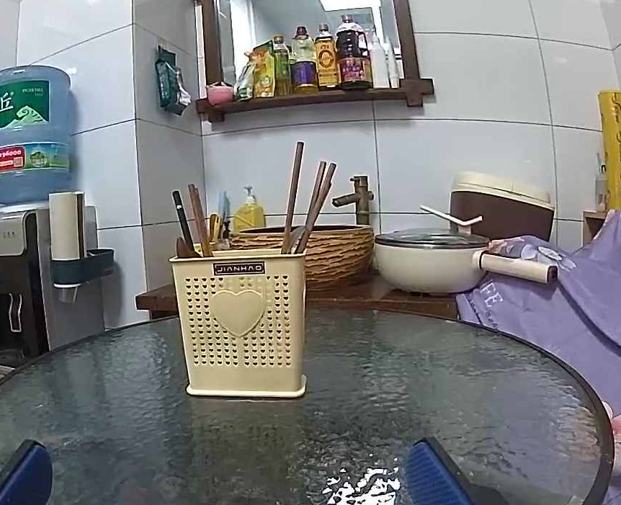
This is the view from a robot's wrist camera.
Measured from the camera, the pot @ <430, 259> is 0.940 m away.
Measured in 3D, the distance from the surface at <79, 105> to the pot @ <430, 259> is 1.054 m.
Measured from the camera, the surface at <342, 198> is 1.290 m away.
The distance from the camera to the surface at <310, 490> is 0.296 m.
